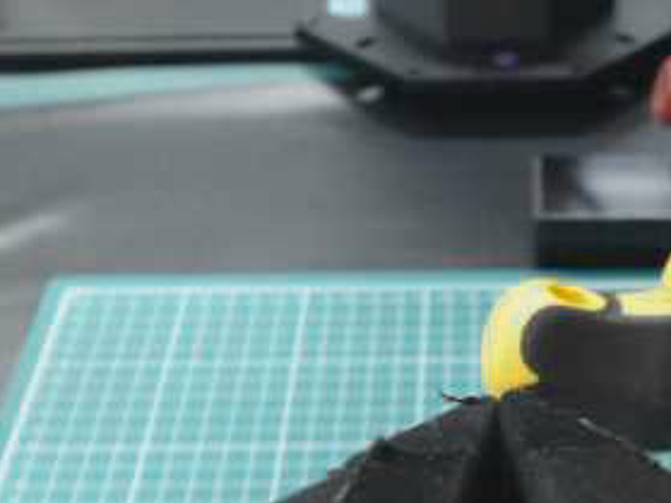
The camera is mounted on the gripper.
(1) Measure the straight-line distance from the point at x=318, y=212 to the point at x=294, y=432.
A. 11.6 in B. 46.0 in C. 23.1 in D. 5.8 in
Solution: D.
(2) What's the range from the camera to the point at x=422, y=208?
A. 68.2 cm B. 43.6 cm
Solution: A.
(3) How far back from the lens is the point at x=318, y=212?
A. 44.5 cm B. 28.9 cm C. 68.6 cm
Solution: C.
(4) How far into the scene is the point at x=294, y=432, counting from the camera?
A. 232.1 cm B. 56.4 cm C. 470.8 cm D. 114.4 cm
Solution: B.
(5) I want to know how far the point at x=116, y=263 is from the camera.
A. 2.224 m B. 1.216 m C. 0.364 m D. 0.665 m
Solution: D.
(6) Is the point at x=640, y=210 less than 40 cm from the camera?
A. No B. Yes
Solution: A.
